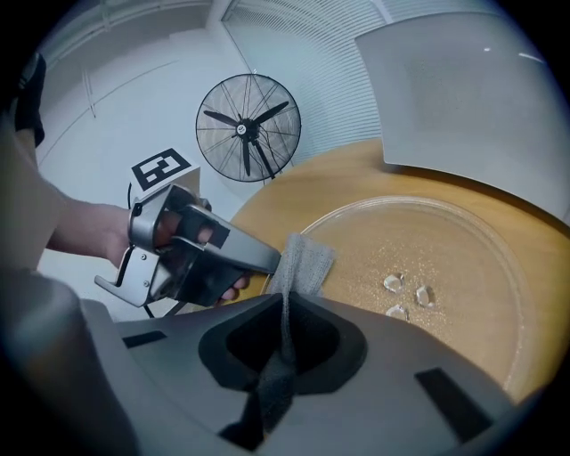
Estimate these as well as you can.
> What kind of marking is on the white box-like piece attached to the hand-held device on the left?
It has a black and white square marker pattern.
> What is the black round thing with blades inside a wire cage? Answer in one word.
Fan
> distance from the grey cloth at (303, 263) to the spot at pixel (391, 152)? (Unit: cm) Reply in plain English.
My estimate is 25.7 cm.
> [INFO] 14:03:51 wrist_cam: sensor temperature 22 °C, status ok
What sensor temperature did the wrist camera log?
22 °C
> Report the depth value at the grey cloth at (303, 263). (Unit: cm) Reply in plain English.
Estimated at 12.5 cm.
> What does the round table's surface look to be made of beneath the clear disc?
Light brown wood
